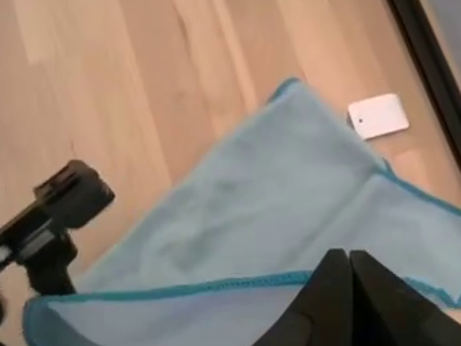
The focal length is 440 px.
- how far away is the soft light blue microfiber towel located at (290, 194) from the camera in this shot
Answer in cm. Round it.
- 38 centimeters.
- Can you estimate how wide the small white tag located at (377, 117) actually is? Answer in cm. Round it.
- 4 centimeters, roughly.
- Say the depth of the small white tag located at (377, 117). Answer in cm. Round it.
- It's roughly 40 centimeters from the lens.
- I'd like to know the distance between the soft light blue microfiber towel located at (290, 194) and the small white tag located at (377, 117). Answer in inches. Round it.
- Looks like 4 inches.
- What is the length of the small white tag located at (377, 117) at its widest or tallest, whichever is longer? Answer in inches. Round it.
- I'd guess 2 inches.
